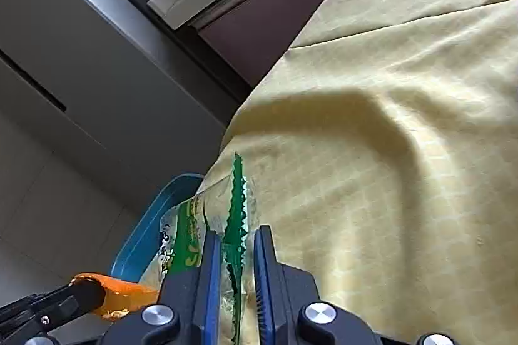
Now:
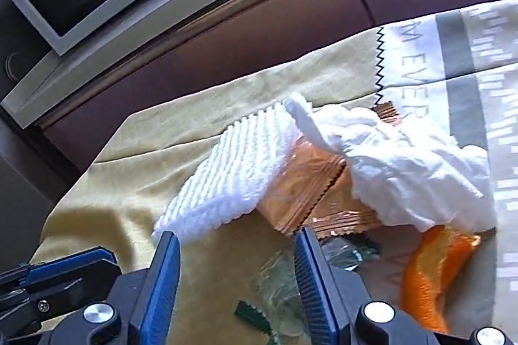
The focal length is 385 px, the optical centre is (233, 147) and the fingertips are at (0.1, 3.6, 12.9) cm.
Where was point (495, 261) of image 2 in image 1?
out of view
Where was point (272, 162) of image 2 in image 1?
out of view
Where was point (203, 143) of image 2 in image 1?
[465, 14]
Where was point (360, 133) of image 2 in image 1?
out of view
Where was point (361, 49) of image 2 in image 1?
out of view
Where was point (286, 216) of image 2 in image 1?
out of view
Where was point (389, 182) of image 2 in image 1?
out of view
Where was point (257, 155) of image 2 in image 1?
out of view
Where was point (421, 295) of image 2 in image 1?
out of view
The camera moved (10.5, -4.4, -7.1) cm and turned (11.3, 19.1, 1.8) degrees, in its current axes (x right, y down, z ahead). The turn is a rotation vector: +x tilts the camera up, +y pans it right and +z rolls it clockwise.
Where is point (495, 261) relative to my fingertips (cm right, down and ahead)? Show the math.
Match in image 1: out of view, so can't triangulate
Depth by eye ≈ 13.7 cm
Right of the camera ≈ 11.7 cm
Down from the camera ≈ 5.1 cm
From the fingertips = (right, down, depth) - fingertips = (11.7, 5.1, 13.7) - (0.1, 3.6, 12.9) = (11.6, 1.5, 0.8) cm
If I closed now, would that point be between the fingertips? no
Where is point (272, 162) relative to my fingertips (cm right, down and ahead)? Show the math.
Match in image 1: out of view, so can't triangulate
Depth by eye ≈ 18.0 cm
Right of the camera = (x - centre x) · depth / focal length = (272 - 233) · 18.0 / 385 = 1.8 cm
Down from the camera = (y - centre y) · depth / focal length = (162 - 147) · 18.0 / 385 = 0.7 cm
From the fingertips = (right, down, depth) - fingertips = (1.8, 0.7, 18.0) - (0.1, 3.6, 12.9) = (1.7, -2.9, 5.1) cm
If I closed now, would that point be between the fingertips? no
